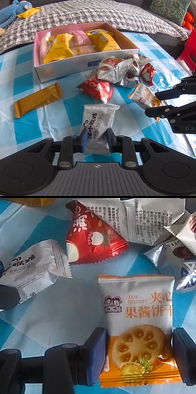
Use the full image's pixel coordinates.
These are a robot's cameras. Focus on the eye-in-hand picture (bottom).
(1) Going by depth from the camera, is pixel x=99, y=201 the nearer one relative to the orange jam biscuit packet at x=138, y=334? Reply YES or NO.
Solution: NO
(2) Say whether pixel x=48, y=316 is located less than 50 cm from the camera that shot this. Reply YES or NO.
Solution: YES
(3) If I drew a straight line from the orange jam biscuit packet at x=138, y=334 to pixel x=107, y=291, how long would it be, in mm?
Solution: 31
